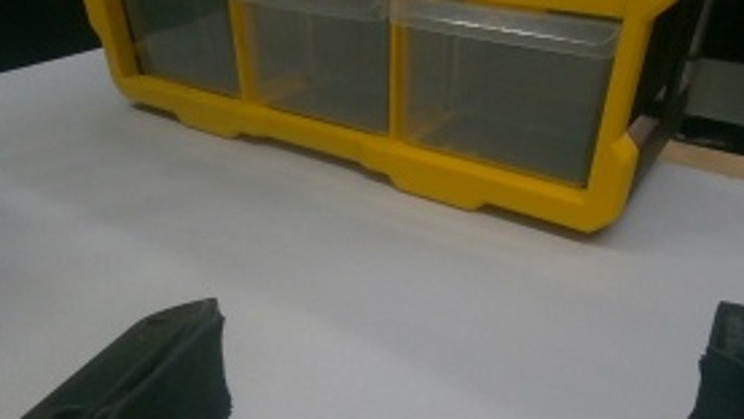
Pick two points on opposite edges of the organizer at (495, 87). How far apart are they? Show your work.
Real size ≈ 37.7 cm
Edges: (141, 104), (680, 104)
Size in the image = 680 − 141 = 539 px
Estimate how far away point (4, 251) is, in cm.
29.3
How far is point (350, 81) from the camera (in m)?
0.343
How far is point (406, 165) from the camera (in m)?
0.336
